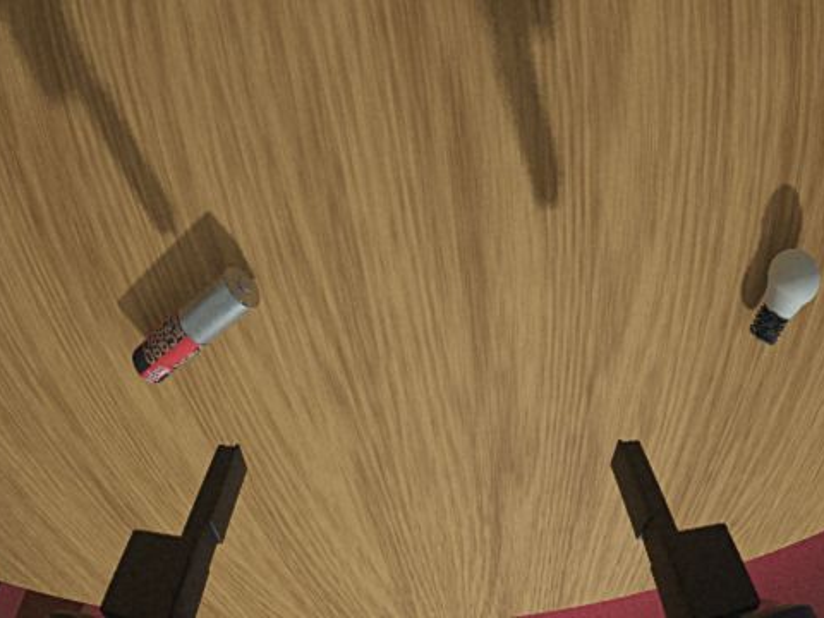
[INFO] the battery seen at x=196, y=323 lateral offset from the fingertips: Left by 66 mm.
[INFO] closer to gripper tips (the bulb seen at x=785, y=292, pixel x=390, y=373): Pixel x=390, y=373.
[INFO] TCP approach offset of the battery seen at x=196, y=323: 24 mm.
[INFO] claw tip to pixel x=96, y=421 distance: 146 mm.
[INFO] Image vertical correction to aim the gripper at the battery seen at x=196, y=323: Up.
